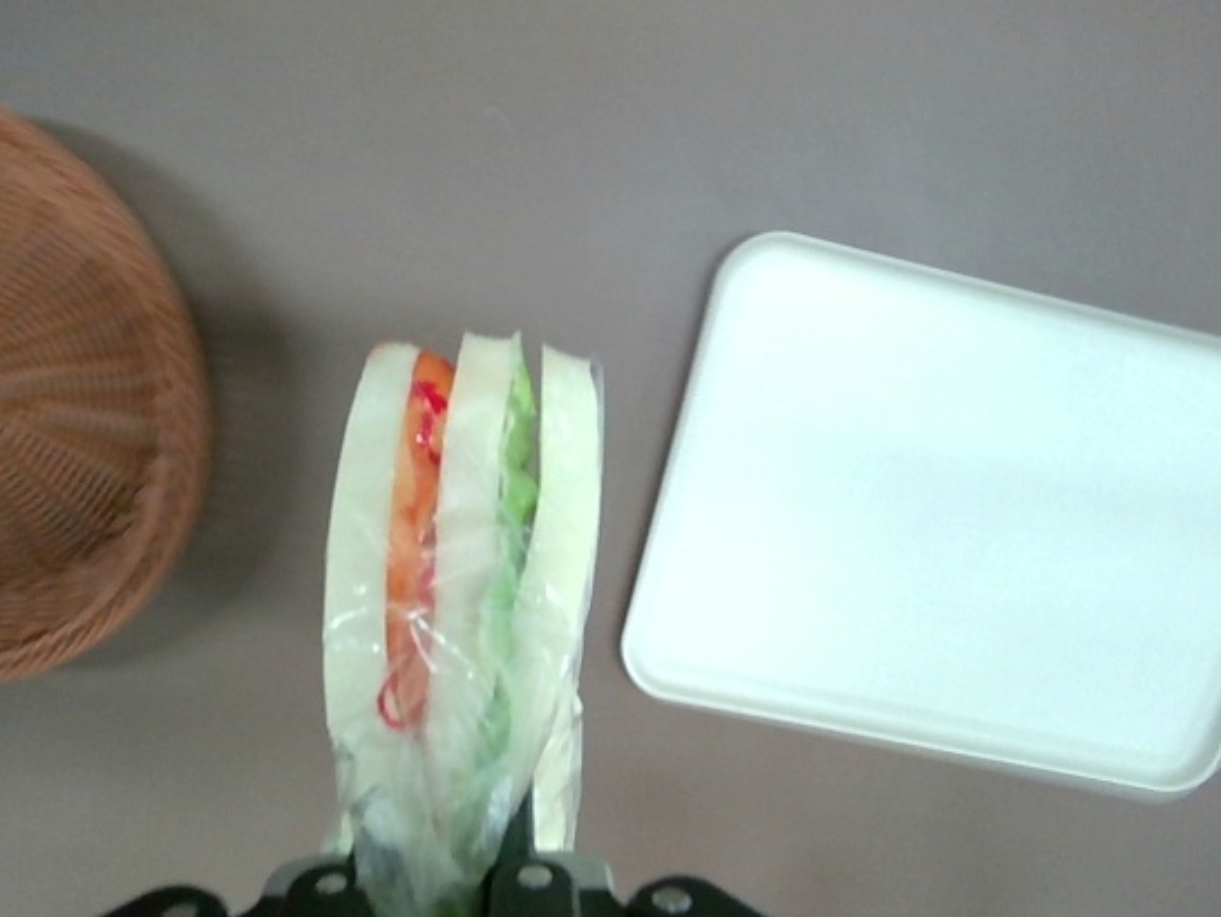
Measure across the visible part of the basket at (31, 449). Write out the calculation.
Physical size ≈ 26.1 cm
Endpoints: (31, 126), (31, 672)
Size in the image = 672 - 126 = 546 px
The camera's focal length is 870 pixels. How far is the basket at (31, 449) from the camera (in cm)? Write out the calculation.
Depth = focal length * physical size / size in the image = 870 * 26.1 / 546 = 41.6 cm
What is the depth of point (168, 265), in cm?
44.6
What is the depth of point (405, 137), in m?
0.44
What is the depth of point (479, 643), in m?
0.13
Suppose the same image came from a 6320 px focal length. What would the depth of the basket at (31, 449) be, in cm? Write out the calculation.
Depth = focal length * physical size / size in the image = 6320 * 26.1 / 546 = 302.1 cm
